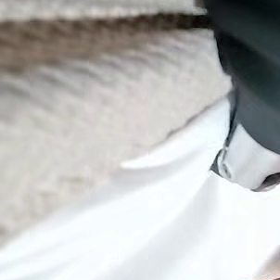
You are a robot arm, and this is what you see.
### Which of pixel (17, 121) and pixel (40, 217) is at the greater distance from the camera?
pixel (40, 217)

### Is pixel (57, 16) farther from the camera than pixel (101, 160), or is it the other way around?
pixel (101, 160)

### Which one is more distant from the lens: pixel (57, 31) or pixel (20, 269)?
pixel (20, 269)

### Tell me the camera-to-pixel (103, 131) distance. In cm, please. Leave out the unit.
8.5

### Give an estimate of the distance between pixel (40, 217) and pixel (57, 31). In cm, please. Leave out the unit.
7.9

